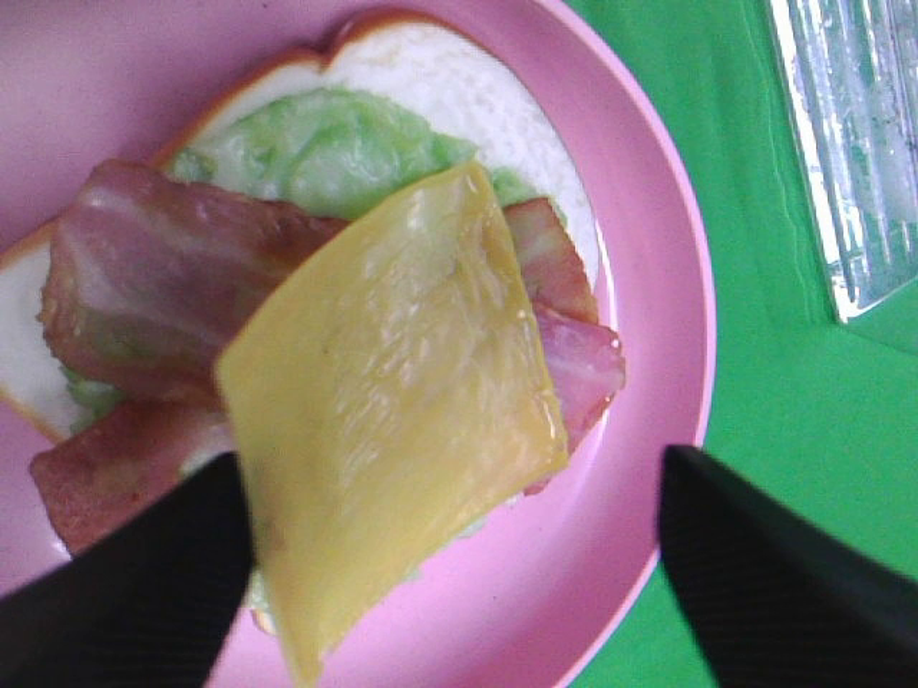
1. Is the cheese left or right of the fingertips from this viewpoint?
left
2. Between the white bread and the bacon strips, which sits closer to the robot's fingertips?
the bacon strips
3. If we drive the gripper forward 4 centimeters, do the fingertips stop short of the point where they'd be even with the cheese?
no
4. Up or down: where is the white bread in the image relative to the cheese?
up
